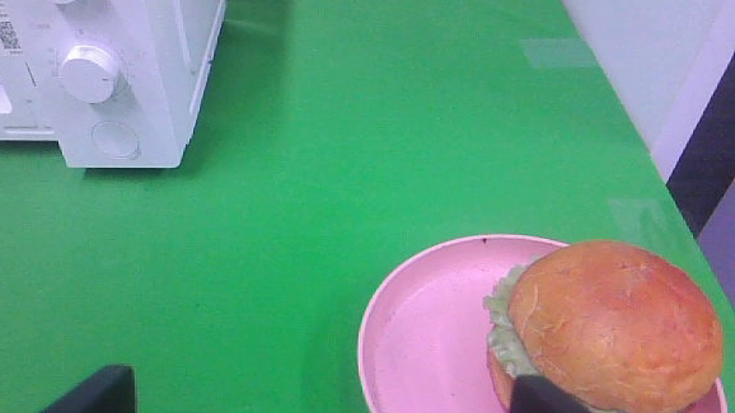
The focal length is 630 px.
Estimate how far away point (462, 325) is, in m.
0.43
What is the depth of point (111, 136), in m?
0.49
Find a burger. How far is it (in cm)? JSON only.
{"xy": [600, 317], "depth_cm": 32.2}
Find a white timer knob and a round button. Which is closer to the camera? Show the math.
White timer knob: at (89, 69), depth ≈ 43.4 cm
Round button: at (115, 137), depth ≈ 49.3 cm
Depths: 43.4 < 49.3
Answer: white timer knob
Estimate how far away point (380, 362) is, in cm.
41.1
